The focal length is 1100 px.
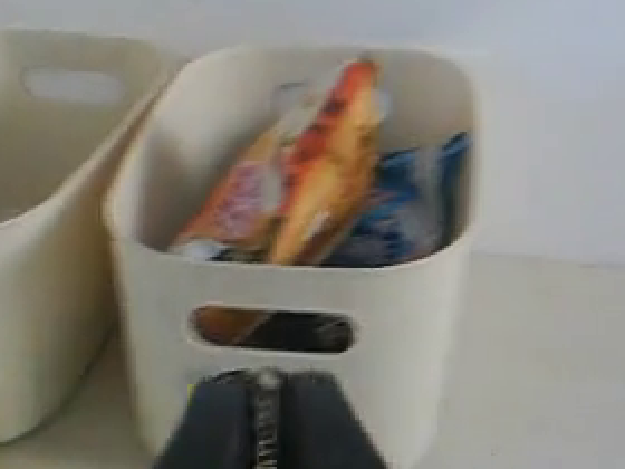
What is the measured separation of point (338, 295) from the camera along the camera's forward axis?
19.34 inches

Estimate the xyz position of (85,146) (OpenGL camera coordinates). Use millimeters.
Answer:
(-156, 61, -752)

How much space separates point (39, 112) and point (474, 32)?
30.0 centimetres

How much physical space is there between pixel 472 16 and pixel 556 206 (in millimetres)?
144

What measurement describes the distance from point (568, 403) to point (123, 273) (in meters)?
0.269

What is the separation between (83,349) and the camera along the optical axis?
627 millimetres

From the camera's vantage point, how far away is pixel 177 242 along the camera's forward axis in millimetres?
580

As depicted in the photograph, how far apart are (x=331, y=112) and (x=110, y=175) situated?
0.420 feet

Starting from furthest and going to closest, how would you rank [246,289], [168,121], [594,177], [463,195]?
[594,177], [168,121], [463,195], [246,289]

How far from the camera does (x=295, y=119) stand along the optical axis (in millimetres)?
563

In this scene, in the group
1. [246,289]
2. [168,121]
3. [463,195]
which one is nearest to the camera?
[246,289]

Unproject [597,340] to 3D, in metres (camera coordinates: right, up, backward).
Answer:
(0.172, -0.063, -0.681)

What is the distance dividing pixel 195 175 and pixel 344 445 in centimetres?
59.0

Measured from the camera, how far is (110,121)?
737 millimetres

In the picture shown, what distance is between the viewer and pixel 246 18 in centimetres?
69.0

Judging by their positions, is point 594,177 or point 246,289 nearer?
point 246,289

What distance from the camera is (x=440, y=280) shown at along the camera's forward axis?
0.505 metres

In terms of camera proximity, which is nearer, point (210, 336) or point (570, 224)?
point (210, 336)

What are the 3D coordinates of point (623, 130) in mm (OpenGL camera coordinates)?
(192, 65, -685)

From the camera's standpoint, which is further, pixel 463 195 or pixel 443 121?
pixel 443 121

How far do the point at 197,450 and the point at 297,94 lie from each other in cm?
61.1

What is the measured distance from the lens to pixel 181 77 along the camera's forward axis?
65.6 cm

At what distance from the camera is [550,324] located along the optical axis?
0.693 metres
